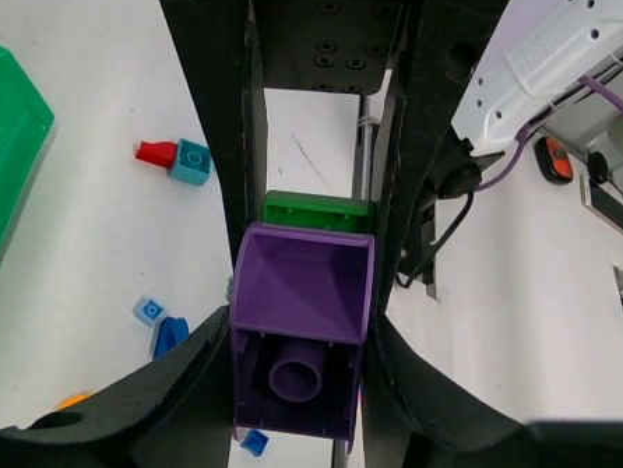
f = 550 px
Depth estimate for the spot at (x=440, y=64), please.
Roughly 12.7 cm
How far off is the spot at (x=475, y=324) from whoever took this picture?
Roughly 65.0 cm
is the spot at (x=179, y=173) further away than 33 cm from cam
Yes
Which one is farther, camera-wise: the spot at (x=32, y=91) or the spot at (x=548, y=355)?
The spot at (x=548, y=355)
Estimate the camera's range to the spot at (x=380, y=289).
Roughly 15.8 cm
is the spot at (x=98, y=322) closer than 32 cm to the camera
No
